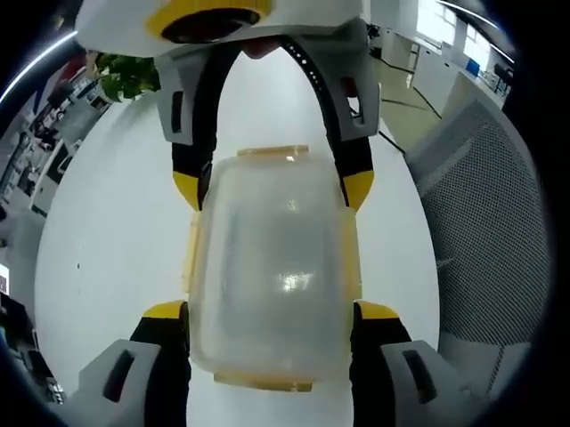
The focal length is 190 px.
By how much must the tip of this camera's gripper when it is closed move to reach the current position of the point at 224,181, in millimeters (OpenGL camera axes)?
(-53, 85, -63)

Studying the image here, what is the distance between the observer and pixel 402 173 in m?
0.219

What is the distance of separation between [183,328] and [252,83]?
1.552 feet

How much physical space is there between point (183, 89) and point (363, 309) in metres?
0.159

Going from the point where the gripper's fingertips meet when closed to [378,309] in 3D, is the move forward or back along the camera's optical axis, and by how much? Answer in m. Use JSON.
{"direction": "back", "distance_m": 0.039}

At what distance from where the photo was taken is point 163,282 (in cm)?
18.9

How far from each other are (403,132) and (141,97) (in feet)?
6.455

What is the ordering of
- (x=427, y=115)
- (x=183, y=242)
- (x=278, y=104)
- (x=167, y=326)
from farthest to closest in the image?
(x=427, y=115) > (x=278, y=104) > (x=183, y=242) > (x=167, y=326)

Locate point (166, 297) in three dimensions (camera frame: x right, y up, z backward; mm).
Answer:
(-133, -98, -181)

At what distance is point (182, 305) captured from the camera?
0.092 meters

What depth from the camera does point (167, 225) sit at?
223 millimetres

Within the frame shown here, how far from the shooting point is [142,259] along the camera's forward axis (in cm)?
20.5

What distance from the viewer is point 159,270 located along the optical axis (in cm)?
19.6

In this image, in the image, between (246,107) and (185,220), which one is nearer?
(185,220)

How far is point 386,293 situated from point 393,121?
1910 mm

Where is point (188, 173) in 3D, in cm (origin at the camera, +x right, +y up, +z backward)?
(-6.4, 2.9, -12.0)

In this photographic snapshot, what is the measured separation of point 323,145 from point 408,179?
131 mm

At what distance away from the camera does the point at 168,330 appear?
0.215 feet

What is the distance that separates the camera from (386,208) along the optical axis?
0.655 feet

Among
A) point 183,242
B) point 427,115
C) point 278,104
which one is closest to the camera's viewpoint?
point 183,242

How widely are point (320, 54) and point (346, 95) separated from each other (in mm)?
25

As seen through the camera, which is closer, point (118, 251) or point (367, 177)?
point (367, 177)

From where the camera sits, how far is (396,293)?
15.7 cm

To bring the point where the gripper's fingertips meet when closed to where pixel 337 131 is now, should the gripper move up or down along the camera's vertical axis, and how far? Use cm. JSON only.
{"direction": "up", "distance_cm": 9.6}

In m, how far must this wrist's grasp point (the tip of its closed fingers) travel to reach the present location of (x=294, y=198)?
0.082

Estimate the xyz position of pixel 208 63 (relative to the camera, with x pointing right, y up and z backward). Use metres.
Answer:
(-0.036, 0.078, -0.069)

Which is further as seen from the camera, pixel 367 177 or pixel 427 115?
pixel 427 115
